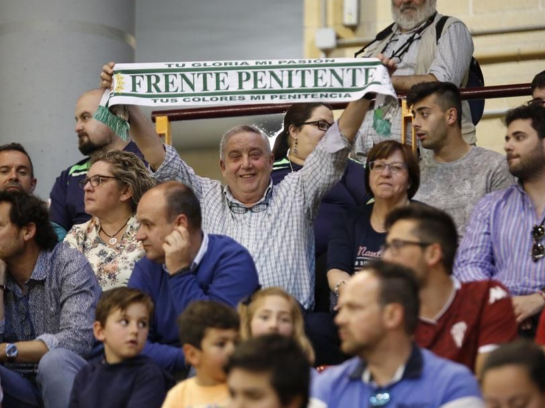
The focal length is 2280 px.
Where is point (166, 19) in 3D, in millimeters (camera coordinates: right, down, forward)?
(-870, -1521, 18785)

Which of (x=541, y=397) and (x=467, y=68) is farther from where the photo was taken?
(x=467, y=68)

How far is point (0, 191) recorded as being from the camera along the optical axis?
10326 mm

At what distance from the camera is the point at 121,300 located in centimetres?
860

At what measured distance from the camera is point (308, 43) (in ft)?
55.1

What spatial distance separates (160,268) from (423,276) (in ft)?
7.60

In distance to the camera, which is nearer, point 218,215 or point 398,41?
point 218,215

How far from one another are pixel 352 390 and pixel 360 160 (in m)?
6.54

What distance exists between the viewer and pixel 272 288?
27.8 feet

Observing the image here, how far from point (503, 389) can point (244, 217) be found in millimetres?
4504

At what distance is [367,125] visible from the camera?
42.8 ft

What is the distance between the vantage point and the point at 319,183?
10616mm

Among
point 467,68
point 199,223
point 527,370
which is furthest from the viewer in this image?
point 467,68

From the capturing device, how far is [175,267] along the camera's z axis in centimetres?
931

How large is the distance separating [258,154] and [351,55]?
5.73 meters

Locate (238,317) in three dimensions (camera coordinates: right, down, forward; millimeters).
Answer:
(-123, 408, 8204)

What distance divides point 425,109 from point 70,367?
9.10 feet

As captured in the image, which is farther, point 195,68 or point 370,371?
point 195,68

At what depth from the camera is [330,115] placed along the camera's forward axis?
12358mm

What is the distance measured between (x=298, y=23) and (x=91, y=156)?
526cm

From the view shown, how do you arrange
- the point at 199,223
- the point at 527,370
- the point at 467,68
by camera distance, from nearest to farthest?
the point at 527,370 → the point at 199,223 → the point at 467,68

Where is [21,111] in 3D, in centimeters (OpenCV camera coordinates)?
(-165, -61, 1497)

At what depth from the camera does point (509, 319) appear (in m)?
7.59
